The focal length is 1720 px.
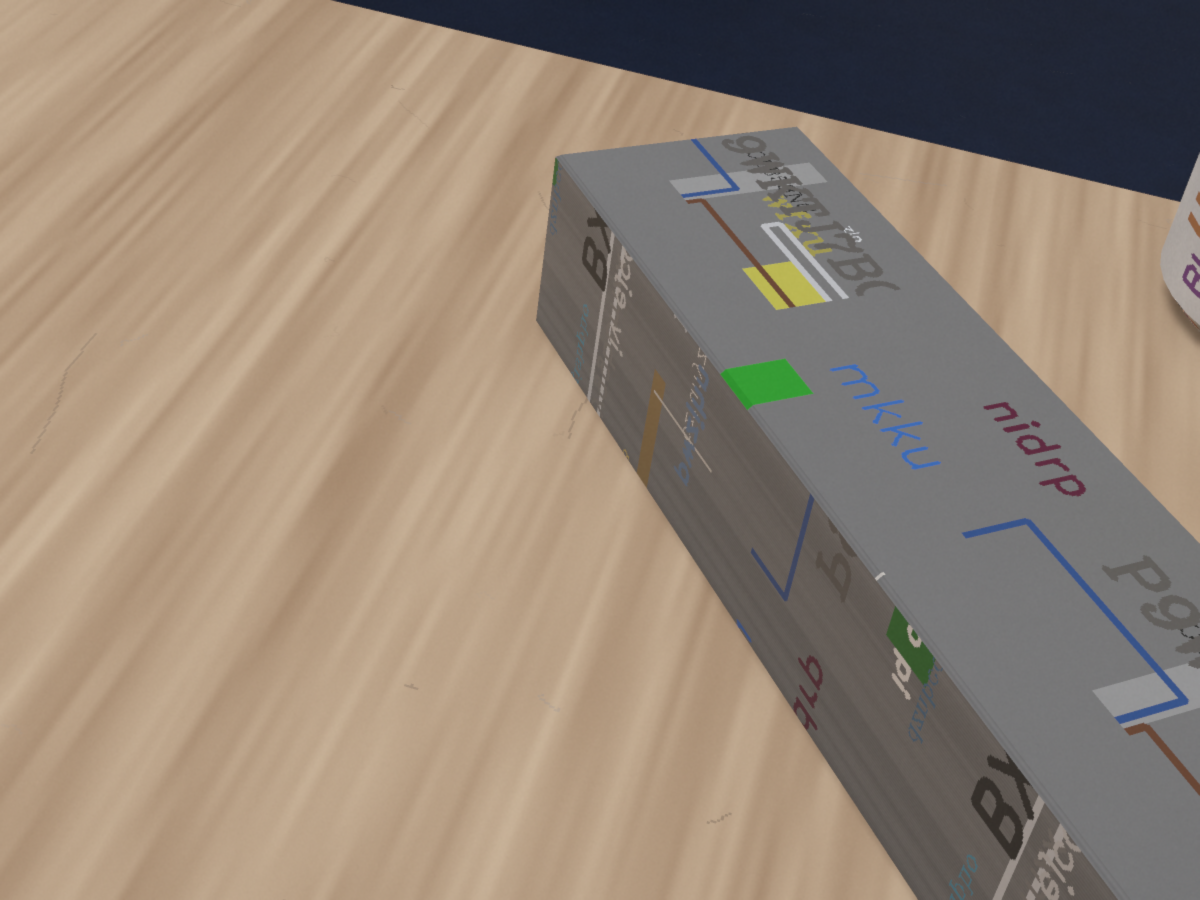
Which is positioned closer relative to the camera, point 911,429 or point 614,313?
point 911,429

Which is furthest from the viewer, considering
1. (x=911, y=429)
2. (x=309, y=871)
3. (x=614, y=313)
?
(x=614, y=313)

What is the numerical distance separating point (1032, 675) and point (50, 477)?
156mm

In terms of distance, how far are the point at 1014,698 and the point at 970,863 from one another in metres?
0.02

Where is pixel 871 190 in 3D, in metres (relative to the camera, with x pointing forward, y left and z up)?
(0.376, -0.059, 0.057)

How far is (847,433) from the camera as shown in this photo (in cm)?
24.8

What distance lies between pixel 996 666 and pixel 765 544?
0.155ft

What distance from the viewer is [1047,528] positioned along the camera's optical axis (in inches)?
9.34

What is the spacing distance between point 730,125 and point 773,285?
0.12 m

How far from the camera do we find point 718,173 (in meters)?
0.30

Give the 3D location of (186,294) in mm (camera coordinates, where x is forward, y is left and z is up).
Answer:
(317, 76, 29)

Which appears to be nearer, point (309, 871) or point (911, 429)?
point (309, 871)

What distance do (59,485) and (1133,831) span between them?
0.557 feet

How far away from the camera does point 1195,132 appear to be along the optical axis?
2059 millimetres

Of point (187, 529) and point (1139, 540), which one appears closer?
point (1139, 540)

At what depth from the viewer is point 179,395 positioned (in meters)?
0.29

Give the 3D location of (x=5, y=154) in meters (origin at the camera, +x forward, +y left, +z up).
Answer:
(0.346, 0.119, 0.059)

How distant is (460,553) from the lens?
0.27 meters

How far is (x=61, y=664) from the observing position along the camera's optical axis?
0.24 metres

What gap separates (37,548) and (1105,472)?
0.16m

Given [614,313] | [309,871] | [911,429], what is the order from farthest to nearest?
[614,313] → [911,429] → [309,871]

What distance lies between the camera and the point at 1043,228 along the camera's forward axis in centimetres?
37.2

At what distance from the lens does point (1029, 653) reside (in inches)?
8.58
